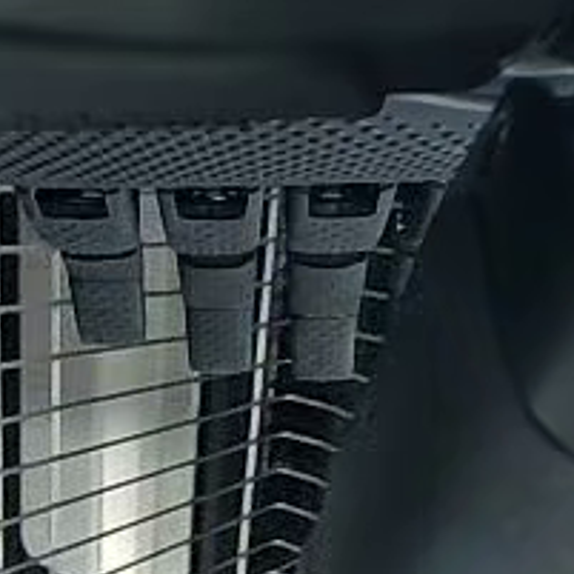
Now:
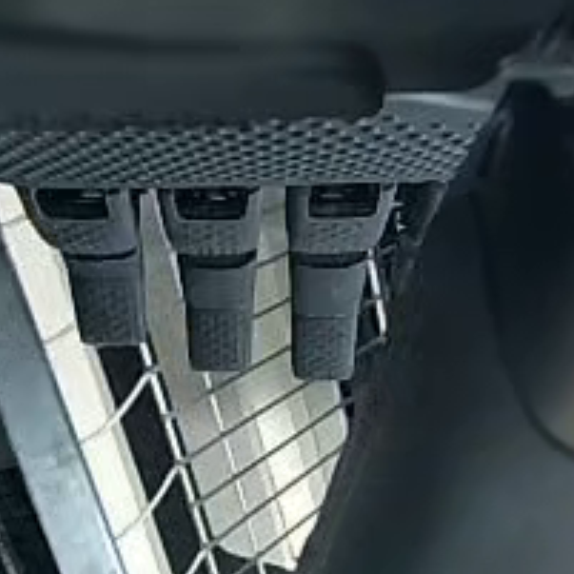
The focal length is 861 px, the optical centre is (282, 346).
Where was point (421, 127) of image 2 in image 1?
on the gripper
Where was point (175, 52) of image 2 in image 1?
on the gripper
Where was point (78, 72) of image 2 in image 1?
on the gripper
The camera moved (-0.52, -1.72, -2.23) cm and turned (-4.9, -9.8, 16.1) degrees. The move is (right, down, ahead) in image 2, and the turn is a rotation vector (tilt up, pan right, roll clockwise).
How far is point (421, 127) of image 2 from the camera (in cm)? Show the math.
In image 1: it moves with the camera, so can't triangulate
Depth ≈ 9.4 cm
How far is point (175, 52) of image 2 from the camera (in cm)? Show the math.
In image 1: it moves with the camera, so can't triangulate
Depth ≈ 6.2 cm
